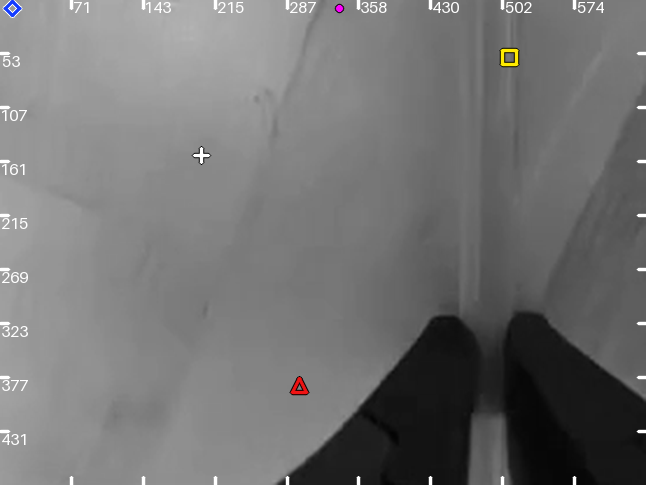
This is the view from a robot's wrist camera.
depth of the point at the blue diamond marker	97 mm
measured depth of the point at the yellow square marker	87 mm
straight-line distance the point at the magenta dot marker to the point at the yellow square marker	21 mm
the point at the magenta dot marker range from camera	89 mm
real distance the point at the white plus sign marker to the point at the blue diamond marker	28 mm
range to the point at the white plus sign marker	99 mm
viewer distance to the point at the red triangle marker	107 mm
